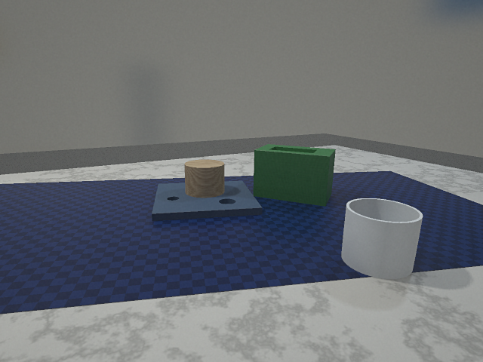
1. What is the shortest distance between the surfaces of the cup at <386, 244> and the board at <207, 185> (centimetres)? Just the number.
10.2
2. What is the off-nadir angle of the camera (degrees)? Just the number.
75
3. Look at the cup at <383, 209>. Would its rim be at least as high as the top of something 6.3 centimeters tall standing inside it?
No.
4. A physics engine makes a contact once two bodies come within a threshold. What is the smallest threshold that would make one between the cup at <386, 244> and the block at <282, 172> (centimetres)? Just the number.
9.9
